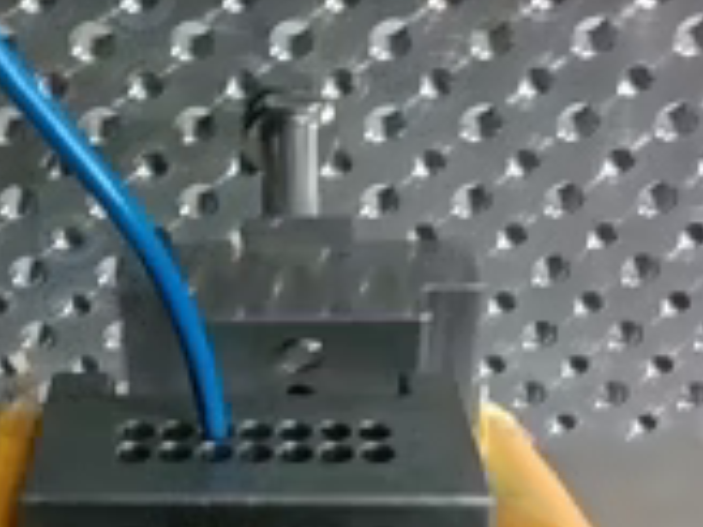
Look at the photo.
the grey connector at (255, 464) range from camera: 11.4 centimetres
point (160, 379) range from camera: 12.4 centimetres
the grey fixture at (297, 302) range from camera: 13.5 centimetres
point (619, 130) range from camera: 27.9 centimetres
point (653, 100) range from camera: 27.4 centimetres
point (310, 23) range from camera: 25.8 centimetres
